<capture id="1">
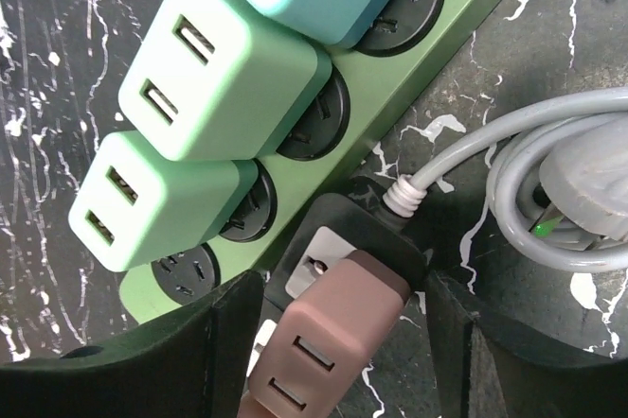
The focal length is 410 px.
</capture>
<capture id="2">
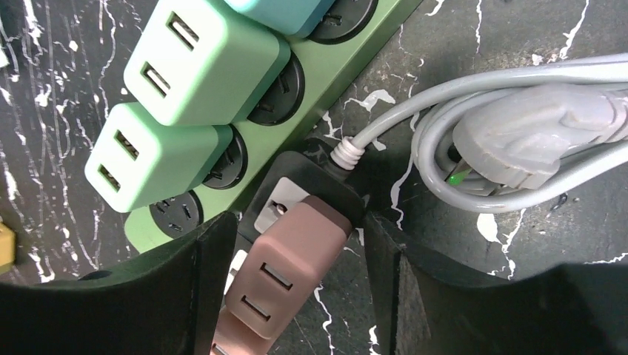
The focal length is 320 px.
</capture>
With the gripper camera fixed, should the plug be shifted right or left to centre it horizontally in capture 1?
right

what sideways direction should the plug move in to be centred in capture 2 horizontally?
right

